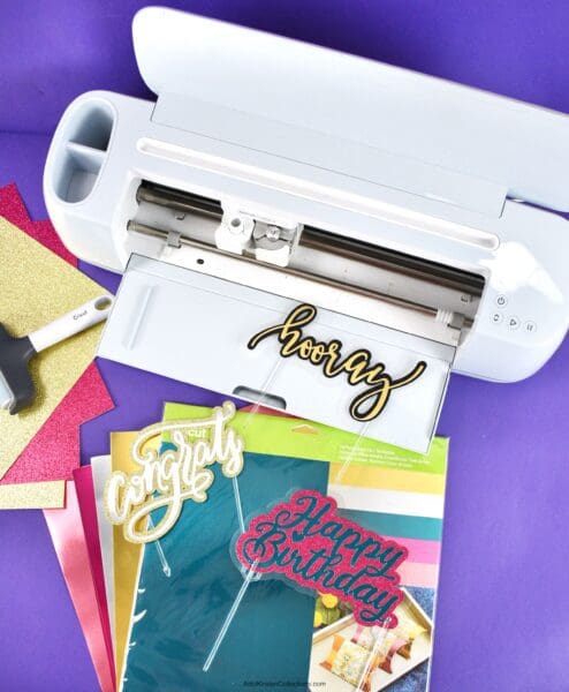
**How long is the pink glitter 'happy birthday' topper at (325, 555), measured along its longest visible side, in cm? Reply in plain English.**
My estimate is 17.0 cm.

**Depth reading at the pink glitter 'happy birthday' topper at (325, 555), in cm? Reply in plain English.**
Depth: 115.6 cm.

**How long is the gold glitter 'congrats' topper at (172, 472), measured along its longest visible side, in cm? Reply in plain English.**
About 16.8 cm, I think.

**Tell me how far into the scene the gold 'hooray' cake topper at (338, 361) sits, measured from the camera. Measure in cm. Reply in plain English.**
The gold 'hooray' cake topper at (338, 361) sits about 113.4 cm away.

